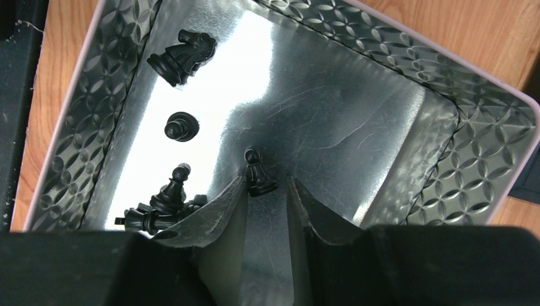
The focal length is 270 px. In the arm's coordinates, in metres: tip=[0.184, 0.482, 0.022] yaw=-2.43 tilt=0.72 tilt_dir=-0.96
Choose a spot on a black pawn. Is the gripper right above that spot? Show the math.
Black pawn: pixel (258, 175)
Where the gripper would land: (256, 184)
Gap right in the image ≈ 0.000 m
Gap up in the image ≈ 0.005 m
Image right, in the arm's axes = (cos(yaw), sin(yaw)) = (cos(-2.43), sin(-2.43)) = (-0.757, -0.653)
Image up, in the arm's axes = (-sin(yaw), cos(yaw)) = (0.653, -0.757)
Move = gap right · image right + gap up · image up = 0.000 · (-0.757, -0.653) + 0.005 · (0.653, -0.757) = (0.003, -0.004) m
New position = tip + move = (0.184, 0.482) + (0.003, -0.004) = (0.187, 0.478) m
Distance to move = √(0.003² + (-0.004)²) = 0.005 m
Lined up (within 0.02 m)? 0.005 < 0.02, so yes
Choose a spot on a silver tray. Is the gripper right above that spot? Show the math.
Silver tray: pixel (484, 159)
Where the gripper would land: (256, 184)
Gap right in the image ≈ 0.104 m
Gap up in the image ≈ 0.018 m
Image right, in the arm's axes = (cos(yaw), sin(yaw)) = (cos(-2.43), sin(-2.43)) = (-0.757, -0.653)
Image up, in the arm's axes = (-sin(yaw), cos(yaw)) = (0.653, -0.757)
Move = gap right · image right + gap up · image up = 0.104 · (-0.757, -0.653) + 0.018 · (0.653, -0.757) = (-0.067, -0.082) m
New position = tip + move = (0.184, 0.482) + (-0.067, -0.082) = (0.117, 0.400) m
Distance to move = √((-0.067)² + (-0.082)²) = 0.106 m
Lined up (within 0.02 m)? 0.106 ≥ 0.02, so no
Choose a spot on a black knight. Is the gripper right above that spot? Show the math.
Black knight: pixel (184, 54)
Where the gripper would land: (256, 184)
Gap right in the image ≈ -0.034 m
Gap up in the image ≈ 0.066 m
Image right, in the arm's axes = (cos(yaw), sin(yaw)) = (cos(-2.43), sin(-2.43)) = (-0.757, -0.653)
Image up, in the arm's axes = (-sin(yaw), cos(yaw)) = (0.653, -0.757)
Move = gap right · image right + gap up · image up = -0.034 · (-0.757, -0.653) + 0.066 · (0.653, -0.757) = (0.069, -0.028) m
New position = tip + move = (0.184, 0.482) + (0.069, -0.028) = (0.253, 0.454) m
Distance to move = √(0.069² + (-0.028)²) = 0.074 m
Lined up (within 0.02 m)? 0.074 ≥ 0.02, so no
